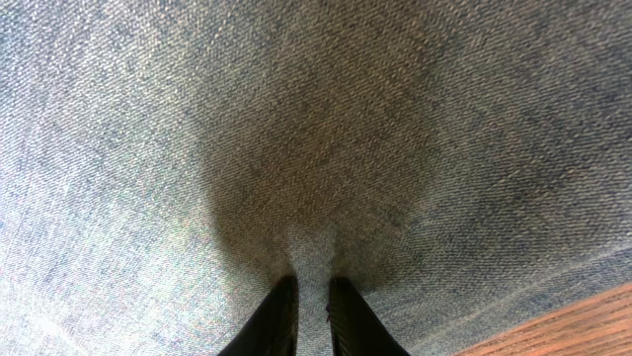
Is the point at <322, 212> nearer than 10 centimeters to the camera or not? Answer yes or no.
yes

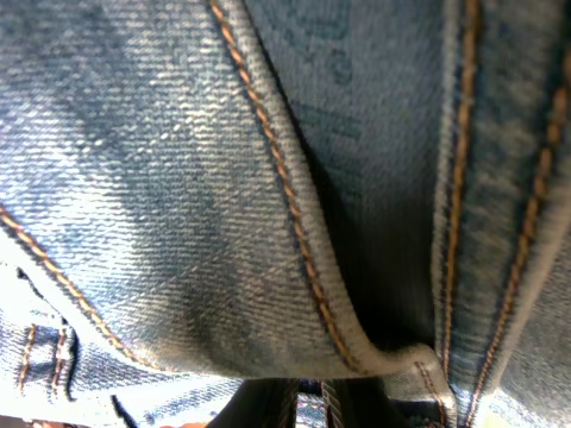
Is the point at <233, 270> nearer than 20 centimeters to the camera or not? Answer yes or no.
yes

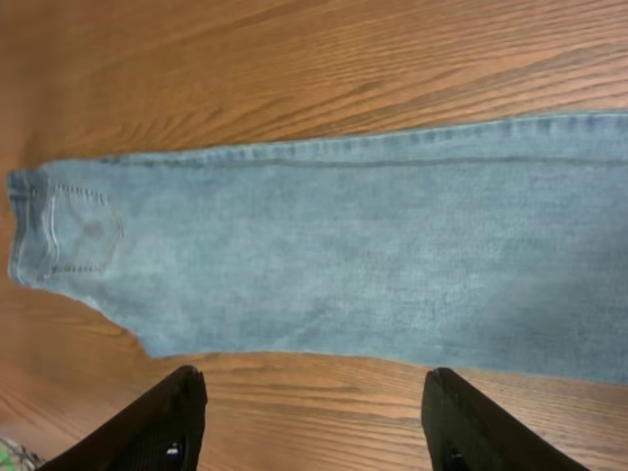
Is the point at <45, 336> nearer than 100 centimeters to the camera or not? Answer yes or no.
yes

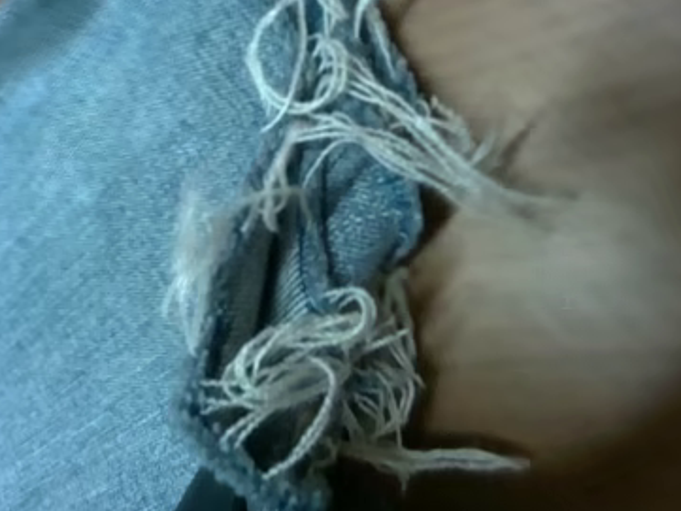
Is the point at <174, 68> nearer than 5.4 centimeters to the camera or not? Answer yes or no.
no

